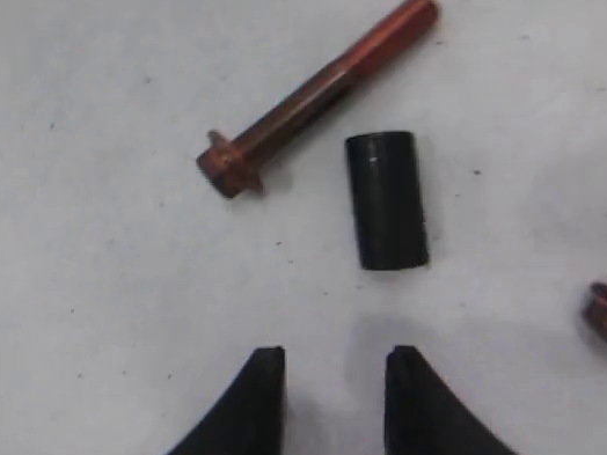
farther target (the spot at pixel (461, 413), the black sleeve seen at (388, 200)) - The black sleeve seen at (388, 200).
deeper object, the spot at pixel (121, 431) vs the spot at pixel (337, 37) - The spot at pixel (121, 431).
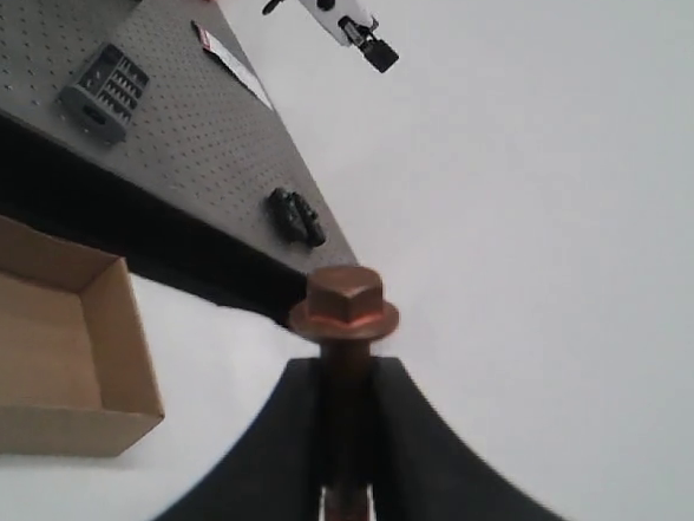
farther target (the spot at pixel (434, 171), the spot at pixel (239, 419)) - The spot at pixel (434, 171).
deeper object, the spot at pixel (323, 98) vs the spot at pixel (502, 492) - The spot at pixel (323, 98).
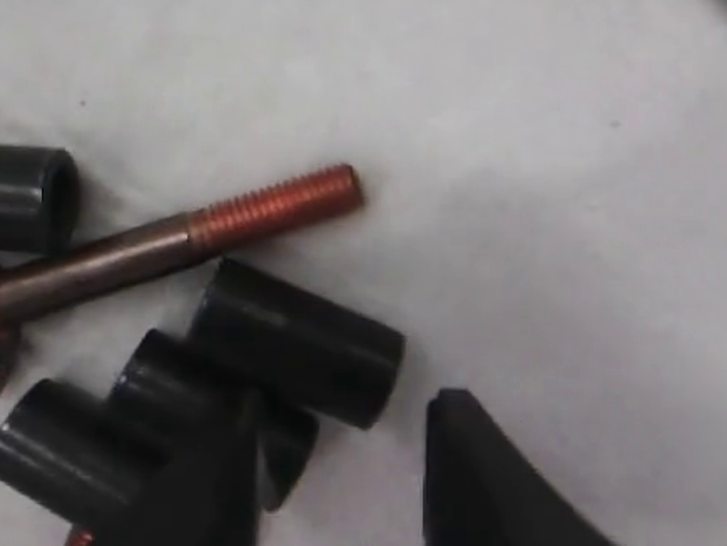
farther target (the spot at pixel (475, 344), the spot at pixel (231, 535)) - The spot at pixel (475, 344).
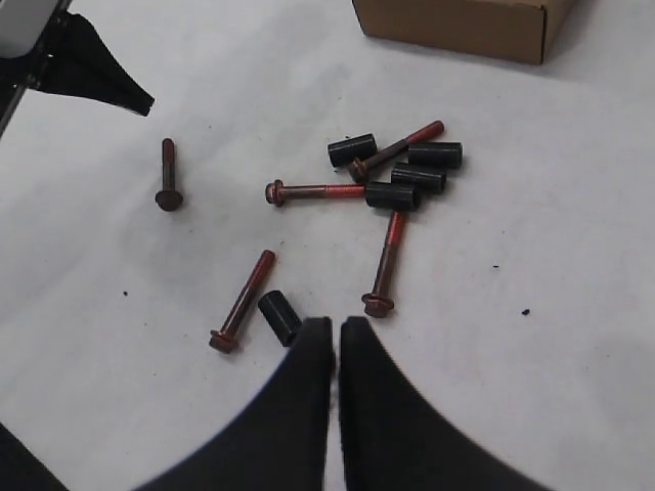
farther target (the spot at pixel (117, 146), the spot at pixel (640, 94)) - The spot at pixel (117, 146).
